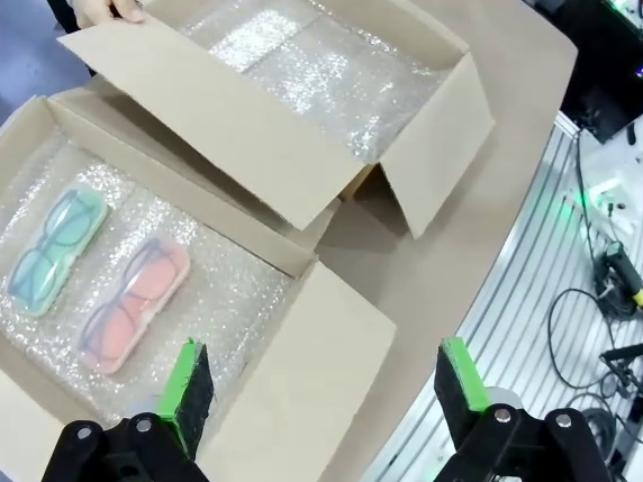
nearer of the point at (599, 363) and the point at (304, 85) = The point at (304, 85)
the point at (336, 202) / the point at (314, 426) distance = 24.7 cm
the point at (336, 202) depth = 46.6 cm
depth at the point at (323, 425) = 33.6 cm
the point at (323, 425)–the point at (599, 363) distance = 66.8 cm
